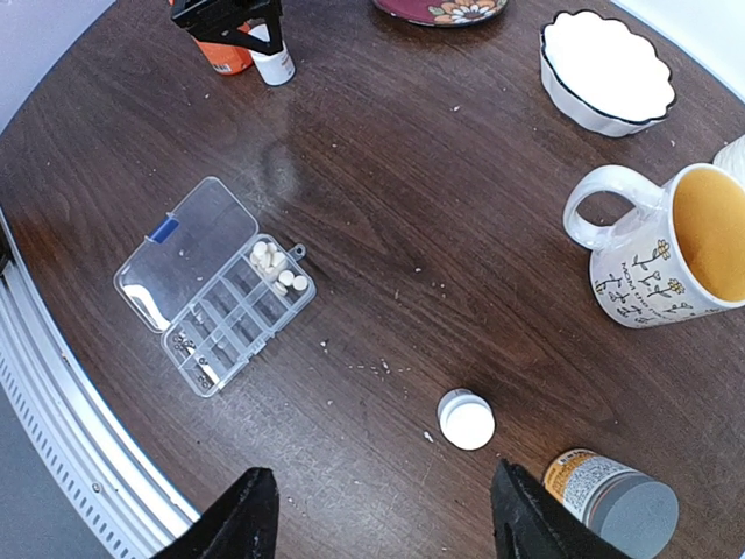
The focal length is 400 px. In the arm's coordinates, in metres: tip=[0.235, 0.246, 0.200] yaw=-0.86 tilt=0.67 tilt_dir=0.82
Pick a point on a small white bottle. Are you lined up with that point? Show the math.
Small white bottle: at (275, 69)
Going straight down, the gripper lands at: (406, 416)
Gap right in the picture: about -0.110 m
Gap up in the picture: about 0.299 m
Picture right, in the arm's axes = (cos(yaw), sin(yaw)) = (cos(-0.86), sin(-0.86)) = (0.652, -0.758)
Picture up, in the arm's axes = (-sin(yaw), cos(yaw)) = (0.758, 0.652)
Move = gap right * picture right + gap up * picture up = -0.110 * (0.652, -0.758) + 0.299 * (0.758, 0.652) = (0.155, 0.278) m
Target = tip + move = (0.235, 0.246) + (0.155, 0.278) = (0.390, 0.524) m
Length of the move = sqrt(0.155^2 + 0.278^2) = 0.318 m
Lined up (within 0.02 m)? 0.318 >= 0.02, so no
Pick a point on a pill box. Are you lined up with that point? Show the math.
Pill box: at (192, 284)
Going straight down, the gripper lands at: (406, 416)
Gap right in the picture: about -0.177 m
Gap up in the picture: about 0.102 m
Picture right, in the arm's axes = (cos(yaw), sin(yaw)) = (cos(-0.86), sin(-0.86)) = (0.652, -0.758)
Picture up, in the arm's axes = (-sin(yaw), cos(yaw)) = (0.758, 0.652)
Move = gap right * picture right + gap up * picture up = -0.177 * (0.652, -0.758) + 0.102 * (0.758, 0.652) = (-0.038, 0.201) m
Target = tip + move = (0.235, 0.246) + (-0.038, 0.201) = (0.197, 0.447) m
Length of the move = sqrt((-0.038)^2 + 0.201^2) = 0.205 m
Lined up (within 0.02 m)? 0.205 >= 0.02, so no
